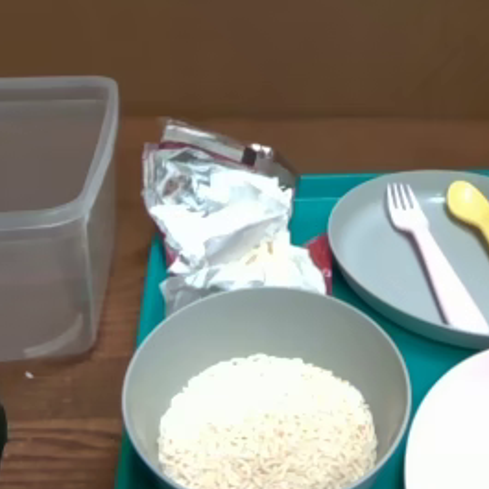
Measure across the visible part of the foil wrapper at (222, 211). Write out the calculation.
Real size ≈ 8.6 cm
Edges: (158, 225), (292, 198)
Size in the image = √((292 - 158)² + (225 - 198)²) = 137 px
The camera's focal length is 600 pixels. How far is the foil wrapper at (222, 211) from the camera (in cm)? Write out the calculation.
Distance = focal length · real size / size in the image = 600 · 8.6 / 137 = 37.7 cm
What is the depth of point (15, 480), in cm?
26.1
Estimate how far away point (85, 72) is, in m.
0.601
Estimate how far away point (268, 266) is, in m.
0.339
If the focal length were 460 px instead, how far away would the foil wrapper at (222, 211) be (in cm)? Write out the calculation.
Distance = focal length · real size / size in the image = 460 · 8.6 / 137 = 28.9 cm
